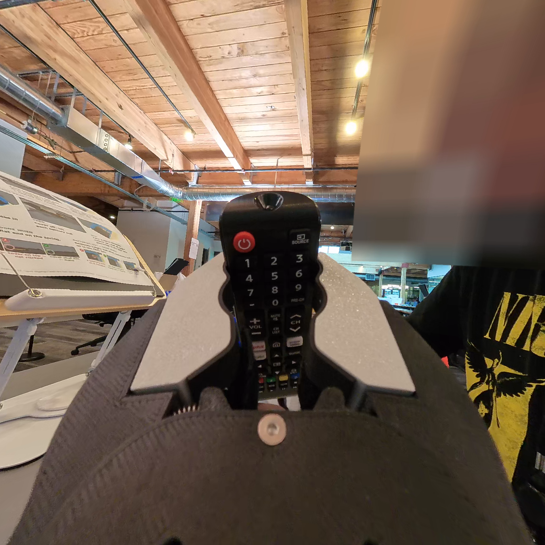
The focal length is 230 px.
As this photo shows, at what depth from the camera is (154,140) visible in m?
3.67

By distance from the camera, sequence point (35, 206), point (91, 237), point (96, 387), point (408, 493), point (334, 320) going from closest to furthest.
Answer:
point (408, 493)
point (96, 387)
point (334, 320)
point (35, 206)
point (91, 237)

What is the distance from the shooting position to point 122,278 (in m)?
0.43

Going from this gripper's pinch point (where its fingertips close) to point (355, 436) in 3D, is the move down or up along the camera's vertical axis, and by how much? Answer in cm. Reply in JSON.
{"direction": "down", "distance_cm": 4.5}

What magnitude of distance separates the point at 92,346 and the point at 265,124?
13.044 feet

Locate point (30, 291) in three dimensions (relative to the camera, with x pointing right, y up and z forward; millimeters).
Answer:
(-274, -22, 258)

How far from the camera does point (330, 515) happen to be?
38 millimetres

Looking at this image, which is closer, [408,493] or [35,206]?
[408,493]

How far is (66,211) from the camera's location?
44.2cm

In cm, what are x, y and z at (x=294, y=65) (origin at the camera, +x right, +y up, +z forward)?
(20.6, 193.4, 213.8)

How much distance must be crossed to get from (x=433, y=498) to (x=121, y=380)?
7.3 centimetres

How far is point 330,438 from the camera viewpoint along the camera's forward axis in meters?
0.05

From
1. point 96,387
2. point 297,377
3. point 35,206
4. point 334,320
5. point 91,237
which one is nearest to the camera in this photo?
point 96,387

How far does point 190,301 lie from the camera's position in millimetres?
89

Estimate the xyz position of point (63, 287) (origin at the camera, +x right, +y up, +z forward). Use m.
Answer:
(-0.289, -0.021, 0.317)

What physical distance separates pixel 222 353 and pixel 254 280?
0.05 m

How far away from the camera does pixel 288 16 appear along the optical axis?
1.76m

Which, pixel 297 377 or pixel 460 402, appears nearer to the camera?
pixel 460 402

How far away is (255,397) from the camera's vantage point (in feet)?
0.40

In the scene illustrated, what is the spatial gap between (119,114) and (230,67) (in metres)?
1.63

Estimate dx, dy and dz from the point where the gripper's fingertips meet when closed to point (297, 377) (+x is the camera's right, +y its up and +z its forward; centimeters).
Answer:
(1.6, -7.9, 0.7)

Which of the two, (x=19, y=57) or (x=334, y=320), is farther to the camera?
(x=19, y=57)

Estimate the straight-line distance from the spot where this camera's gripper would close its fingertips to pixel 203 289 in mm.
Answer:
59

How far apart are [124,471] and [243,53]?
3.37 m

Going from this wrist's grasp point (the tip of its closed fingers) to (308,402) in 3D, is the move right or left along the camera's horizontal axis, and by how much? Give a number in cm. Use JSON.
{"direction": "right", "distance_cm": 2.0}

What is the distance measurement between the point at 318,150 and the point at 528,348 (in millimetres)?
4369

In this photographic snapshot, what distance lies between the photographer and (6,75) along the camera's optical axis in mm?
2169
